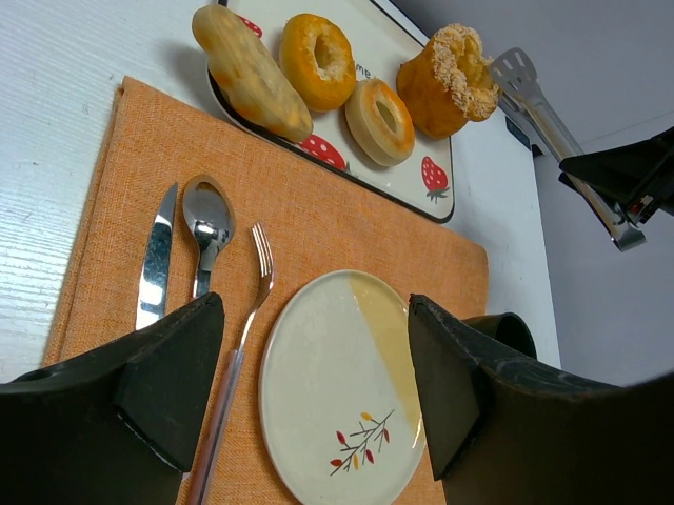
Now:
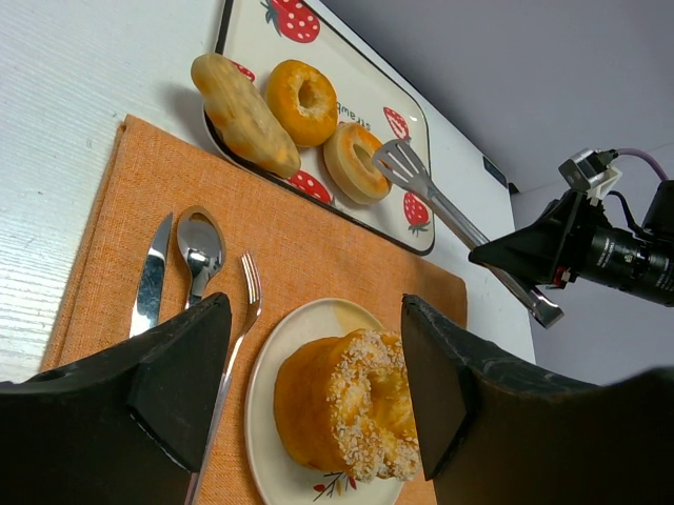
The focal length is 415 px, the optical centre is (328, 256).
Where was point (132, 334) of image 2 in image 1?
[139, 311]
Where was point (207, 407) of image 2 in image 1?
on the gripper
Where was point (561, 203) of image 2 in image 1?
moved
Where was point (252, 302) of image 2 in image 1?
[264, 275]
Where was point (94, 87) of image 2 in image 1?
[87, 47]
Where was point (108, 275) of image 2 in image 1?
[111, 250]
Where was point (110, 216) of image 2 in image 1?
[110, 187]
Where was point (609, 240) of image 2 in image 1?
moved
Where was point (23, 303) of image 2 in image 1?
[24, 281]
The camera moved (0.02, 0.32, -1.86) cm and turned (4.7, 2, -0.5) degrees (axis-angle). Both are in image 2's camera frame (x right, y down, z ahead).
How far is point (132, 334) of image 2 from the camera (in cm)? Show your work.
In image 1: (139, 311)
Lens distortion: small
Without the rotation = (139, 311) rotated by (-4.7, -2, 0.5) degrees = (118, 346)
Shift in x = 118 - 132 = -14 px
Pixels from centre = 118 - 328 = -210 px
Depth = (focal length × move right - pixels from centre × move ahead) / shift = (415 × 0.02 - (-210) × (-1.86)) / (-14) = (8.3 - 390.6) / (-14) = -382.3 / (-14) = 27.3 cm
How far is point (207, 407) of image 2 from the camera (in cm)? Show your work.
In image 1: it moves with the camera, so can't triangulate
Estimated depth ≈ 12.2 cm
